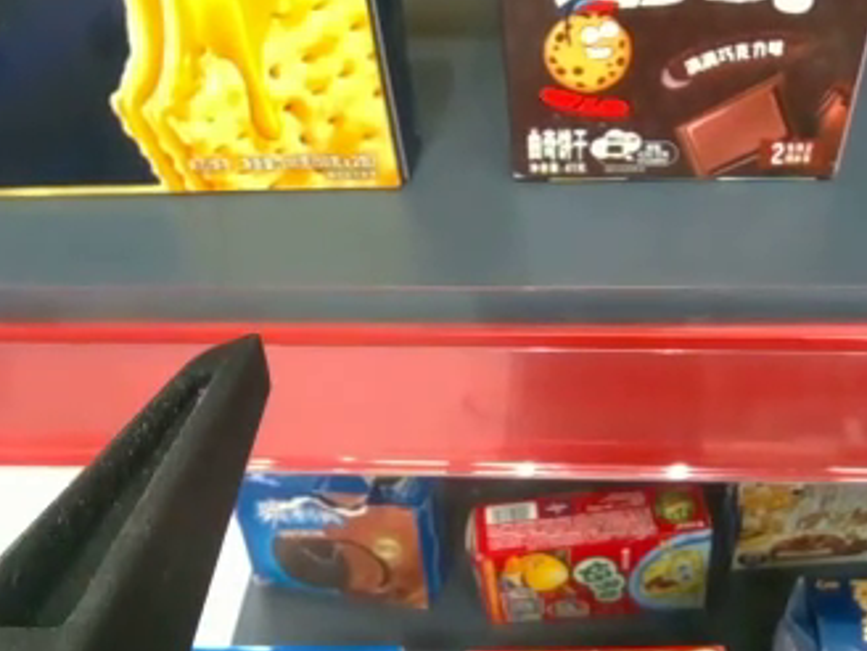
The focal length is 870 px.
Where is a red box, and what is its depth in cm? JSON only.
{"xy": [582, 554], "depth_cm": 50.3}
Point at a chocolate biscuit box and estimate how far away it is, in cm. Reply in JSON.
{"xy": [683, 38], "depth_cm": 19.9}
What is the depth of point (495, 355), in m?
0.198
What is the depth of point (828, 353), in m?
0.196
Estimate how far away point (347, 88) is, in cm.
22.0
